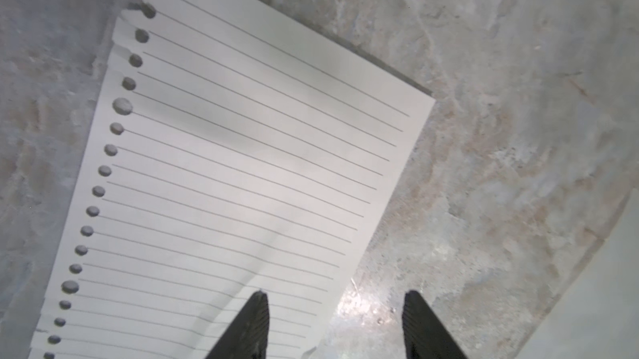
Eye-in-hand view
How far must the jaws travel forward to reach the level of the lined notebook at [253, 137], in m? 0.058
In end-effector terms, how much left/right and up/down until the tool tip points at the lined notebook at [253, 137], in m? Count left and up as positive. [0.041, 0.032]
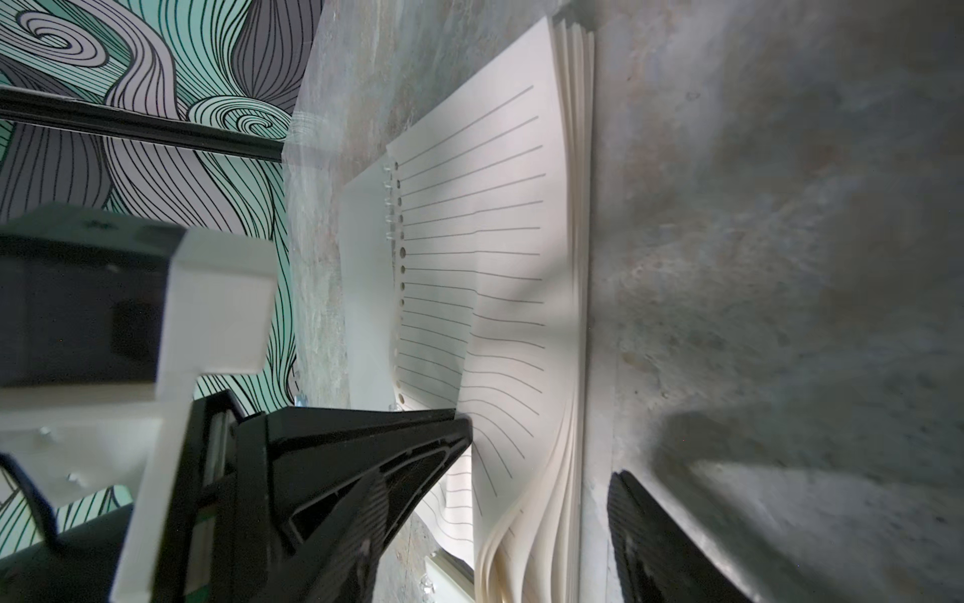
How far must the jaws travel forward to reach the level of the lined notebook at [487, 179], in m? 0.094
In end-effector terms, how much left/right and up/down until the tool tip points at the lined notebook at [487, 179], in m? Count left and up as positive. [0.002, 0.065]
